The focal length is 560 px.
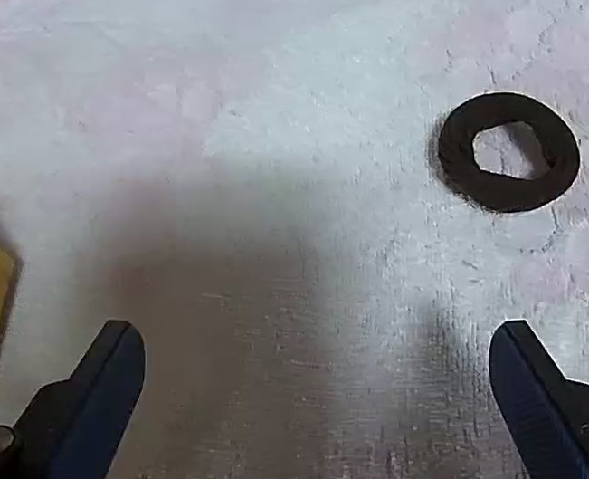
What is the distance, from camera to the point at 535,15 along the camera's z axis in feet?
0.656

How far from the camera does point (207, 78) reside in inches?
9.06

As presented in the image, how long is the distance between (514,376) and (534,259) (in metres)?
0.060

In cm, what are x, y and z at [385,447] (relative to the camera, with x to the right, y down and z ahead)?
(2.3, 5.5, 13.7)

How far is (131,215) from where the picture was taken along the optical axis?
0.200 metres

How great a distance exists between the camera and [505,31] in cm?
19.9

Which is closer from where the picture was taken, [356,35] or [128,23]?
[356,35]

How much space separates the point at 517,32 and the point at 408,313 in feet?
0.409

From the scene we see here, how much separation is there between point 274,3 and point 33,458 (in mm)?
232

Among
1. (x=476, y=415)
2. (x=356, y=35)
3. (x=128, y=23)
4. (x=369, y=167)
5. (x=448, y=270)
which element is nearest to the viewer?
(x=476, y=415)

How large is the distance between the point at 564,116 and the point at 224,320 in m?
0.132

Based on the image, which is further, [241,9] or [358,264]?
[241,9]

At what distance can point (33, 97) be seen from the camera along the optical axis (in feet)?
0.869

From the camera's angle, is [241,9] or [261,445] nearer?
[261,445]

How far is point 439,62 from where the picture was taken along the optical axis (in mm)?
199

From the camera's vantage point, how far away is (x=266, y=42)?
23.3 cm

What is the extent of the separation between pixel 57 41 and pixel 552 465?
1.059 feet

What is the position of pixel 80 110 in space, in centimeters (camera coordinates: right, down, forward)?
(-10.2, -6.0, 24.5)

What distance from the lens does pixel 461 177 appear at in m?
0.168

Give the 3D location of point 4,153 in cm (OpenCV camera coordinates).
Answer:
(-14.3, -3.9, 24.3)

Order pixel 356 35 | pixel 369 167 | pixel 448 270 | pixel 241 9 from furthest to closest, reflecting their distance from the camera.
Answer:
1. pixel 241 9
2. pixel 356 35
3. pixel 369 167
4. pixel 448 270

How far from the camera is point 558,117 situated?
16.8 centimetres

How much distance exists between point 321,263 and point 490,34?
0.116 metres
